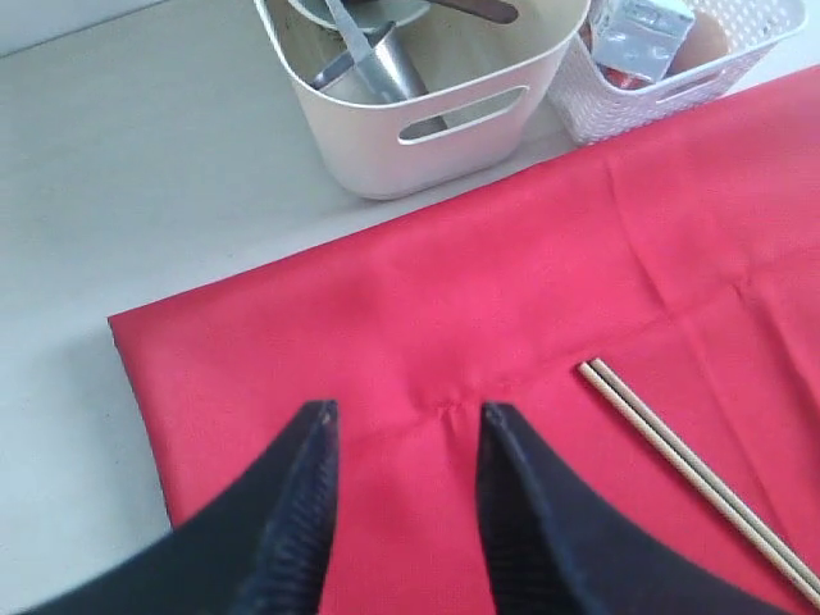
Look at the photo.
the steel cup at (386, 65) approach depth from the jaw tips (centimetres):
32
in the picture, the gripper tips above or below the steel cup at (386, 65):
below
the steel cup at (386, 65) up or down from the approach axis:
up
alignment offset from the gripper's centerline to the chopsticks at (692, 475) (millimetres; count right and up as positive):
[+178, -185]
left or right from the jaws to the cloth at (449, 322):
right
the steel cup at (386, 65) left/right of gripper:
left
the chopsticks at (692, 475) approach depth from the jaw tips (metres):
0.23
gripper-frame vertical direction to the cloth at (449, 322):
down
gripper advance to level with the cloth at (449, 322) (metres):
0.29
